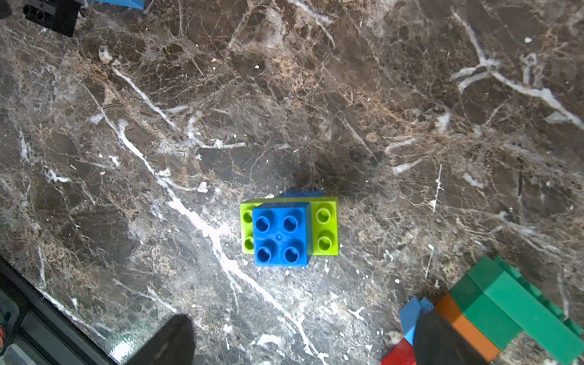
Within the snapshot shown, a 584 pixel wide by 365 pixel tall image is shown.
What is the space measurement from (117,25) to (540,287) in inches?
16.04

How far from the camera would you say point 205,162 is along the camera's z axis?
26.0cm

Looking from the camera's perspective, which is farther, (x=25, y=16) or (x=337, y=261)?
(x=25, y=16)

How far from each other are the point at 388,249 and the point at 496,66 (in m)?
0.15

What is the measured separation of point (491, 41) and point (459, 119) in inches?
2.23

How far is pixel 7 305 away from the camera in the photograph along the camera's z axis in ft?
1.03

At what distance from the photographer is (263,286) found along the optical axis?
257mm

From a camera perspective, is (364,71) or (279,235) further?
(364,71)

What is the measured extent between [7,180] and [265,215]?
320mm

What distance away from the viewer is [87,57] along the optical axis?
278 mm

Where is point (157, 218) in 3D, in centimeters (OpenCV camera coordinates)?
(-12.4, 3.0, 27.6)

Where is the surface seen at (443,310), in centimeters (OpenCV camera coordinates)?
(11.2, 8.7, 21.2)

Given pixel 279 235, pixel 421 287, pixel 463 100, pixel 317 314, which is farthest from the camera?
pixel 317 314

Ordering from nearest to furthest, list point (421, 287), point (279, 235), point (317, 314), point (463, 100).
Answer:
point (279, 235) → point (463, 100) → point (421, 287) → point (317, 314)

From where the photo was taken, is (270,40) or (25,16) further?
(25,16)

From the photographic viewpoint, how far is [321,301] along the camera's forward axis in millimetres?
247

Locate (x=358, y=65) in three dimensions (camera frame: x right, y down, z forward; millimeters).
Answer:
(54, -87, 221)

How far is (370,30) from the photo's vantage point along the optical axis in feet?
0.71

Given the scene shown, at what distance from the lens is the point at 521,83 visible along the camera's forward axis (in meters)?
0.20

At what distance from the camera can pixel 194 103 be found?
257 millimetres

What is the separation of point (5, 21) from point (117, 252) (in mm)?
248

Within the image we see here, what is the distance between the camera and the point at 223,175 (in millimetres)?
257

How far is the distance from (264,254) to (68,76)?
26.9 cm
